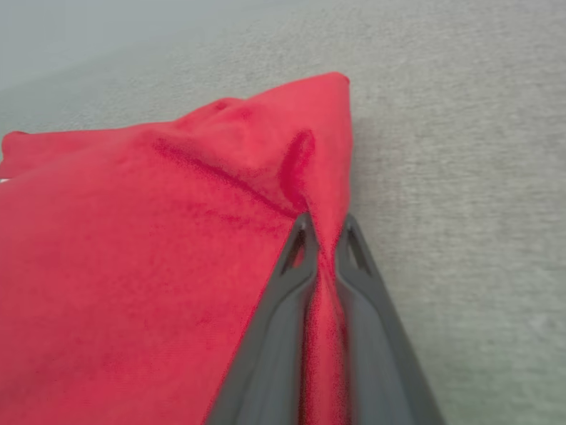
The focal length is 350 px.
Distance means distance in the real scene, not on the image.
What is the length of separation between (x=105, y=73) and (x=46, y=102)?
0.197 feet

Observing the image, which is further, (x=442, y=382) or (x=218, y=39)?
(x=218, y=39)

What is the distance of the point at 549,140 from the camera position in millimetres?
108

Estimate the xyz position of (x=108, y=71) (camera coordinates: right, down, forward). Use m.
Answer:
(-0.149, -0.122, 0.314)

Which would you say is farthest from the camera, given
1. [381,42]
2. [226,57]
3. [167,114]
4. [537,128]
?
[226,57]

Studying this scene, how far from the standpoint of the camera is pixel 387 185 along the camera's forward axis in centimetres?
12.3

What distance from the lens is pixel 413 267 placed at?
4.02 inches

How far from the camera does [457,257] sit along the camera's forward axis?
0.098m

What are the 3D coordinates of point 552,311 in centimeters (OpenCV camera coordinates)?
(7.0, 2.6, 8.2)

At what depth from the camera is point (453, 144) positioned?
122mm

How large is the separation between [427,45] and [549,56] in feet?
0.183

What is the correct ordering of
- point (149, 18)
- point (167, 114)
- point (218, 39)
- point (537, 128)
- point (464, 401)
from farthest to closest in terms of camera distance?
point (149, 18), point (218, 39), point (167, 114), point (537, 128), point (464, 401)

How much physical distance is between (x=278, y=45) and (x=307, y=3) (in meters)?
0.066

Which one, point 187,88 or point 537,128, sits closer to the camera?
point 537,128

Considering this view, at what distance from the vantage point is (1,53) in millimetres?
807

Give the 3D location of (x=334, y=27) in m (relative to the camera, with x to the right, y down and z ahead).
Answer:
(0.032, -0.116, 0.213)

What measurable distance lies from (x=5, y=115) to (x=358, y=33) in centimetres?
33.8

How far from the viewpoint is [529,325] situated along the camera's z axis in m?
0.082

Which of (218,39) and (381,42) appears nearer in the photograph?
(381,42)

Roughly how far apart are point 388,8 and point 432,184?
5.90 inches

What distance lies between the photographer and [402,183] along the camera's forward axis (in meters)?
0.121

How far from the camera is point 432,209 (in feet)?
0.362
